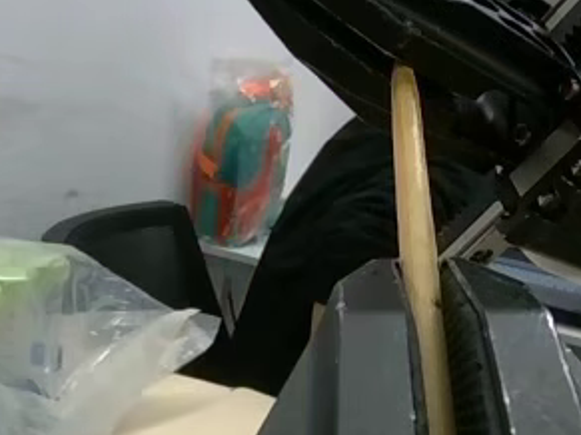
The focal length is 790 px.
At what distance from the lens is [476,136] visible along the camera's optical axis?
167 mm

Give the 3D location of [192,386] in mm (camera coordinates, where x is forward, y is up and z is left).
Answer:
(715, -152, 88)

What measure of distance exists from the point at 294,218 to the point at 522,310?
909 mm

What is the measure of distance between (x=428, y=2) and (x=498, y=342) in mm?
84

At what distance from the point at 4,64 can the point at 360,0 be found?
0.95m

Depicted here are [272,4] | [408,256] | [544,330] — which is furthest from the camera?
[272,4]

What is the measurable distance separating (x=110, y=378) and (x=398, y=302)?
0.48 metres

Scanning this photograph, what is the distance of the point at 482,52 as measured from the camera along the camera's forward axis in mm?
149

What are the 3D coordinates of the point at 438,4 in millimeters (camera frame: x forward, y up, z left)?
(139, 38, -26)

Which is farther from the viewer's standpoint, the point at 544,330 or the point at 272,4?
the point at 272,4

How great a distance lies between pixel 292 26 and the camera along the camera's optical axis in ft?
0.45

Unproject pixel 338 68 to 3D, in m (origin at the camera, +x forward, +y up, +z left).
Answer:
(0.142, 0.027, -0.009)

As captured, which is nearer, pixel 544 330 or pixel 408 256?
pixel 544 330

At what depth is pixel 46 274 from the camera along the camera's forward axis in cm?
55.9

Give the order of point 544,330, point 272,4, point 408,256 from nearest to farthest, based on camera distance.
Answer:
point 544,330 → point 408,256 → point 272,4

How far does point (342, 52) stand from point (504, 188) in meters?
0.07

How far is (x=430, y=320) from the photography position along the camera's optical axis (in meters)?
0.09

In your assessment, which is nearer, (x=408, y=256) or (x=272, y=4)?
(x=408, y=256)

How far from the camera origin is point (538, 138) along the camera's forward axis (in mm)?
176

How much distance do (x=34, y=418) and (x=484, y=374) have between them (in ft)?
1.48

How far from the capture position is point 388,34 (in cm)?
13.5

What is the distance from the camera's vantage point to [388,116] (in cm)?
15.2

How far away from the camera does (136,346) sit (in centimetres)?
57.2
